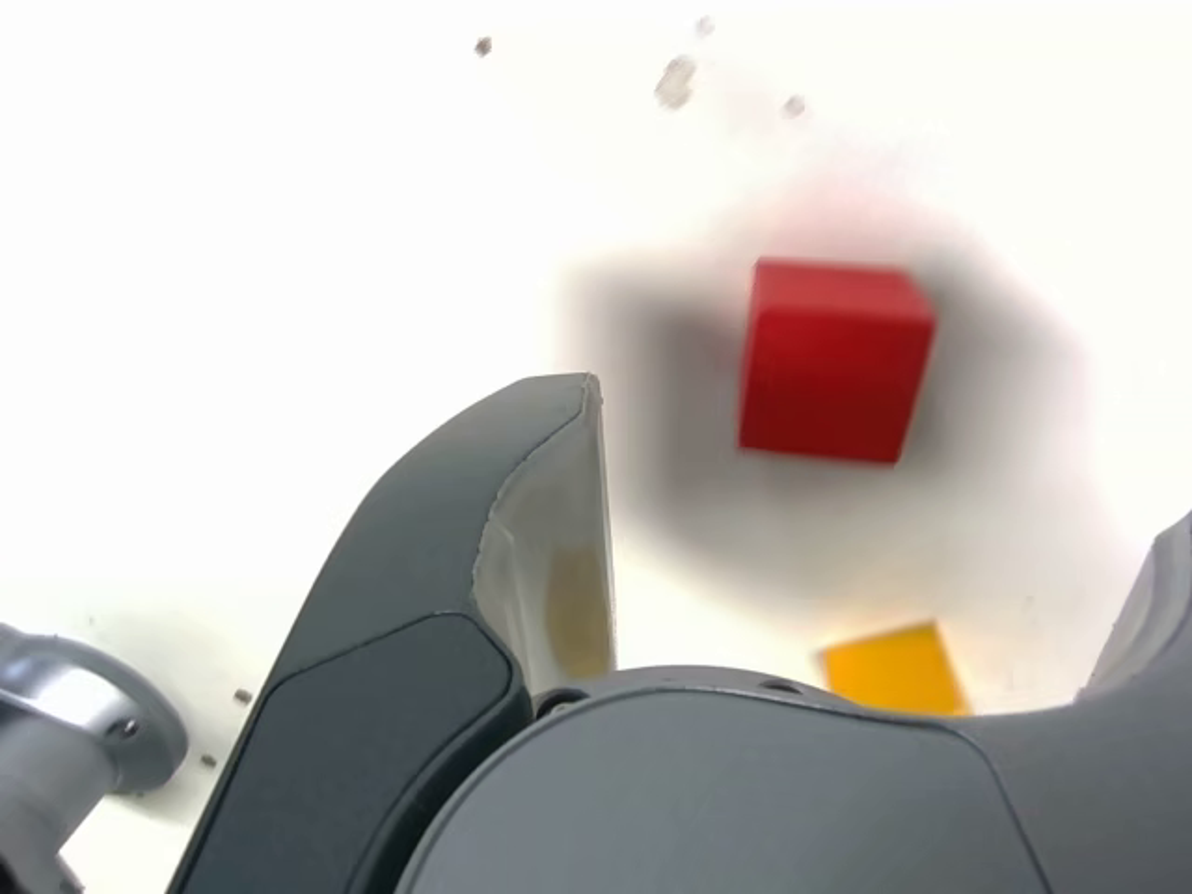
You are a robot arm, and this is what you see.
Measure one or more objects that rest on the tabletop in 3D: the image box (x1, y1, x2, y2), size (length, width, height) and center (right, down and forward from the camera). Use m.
red cube: [739, 259, 935, 464]; [0.040, 0.039, 0.040]; [0.059, -0.025, 0.190] m

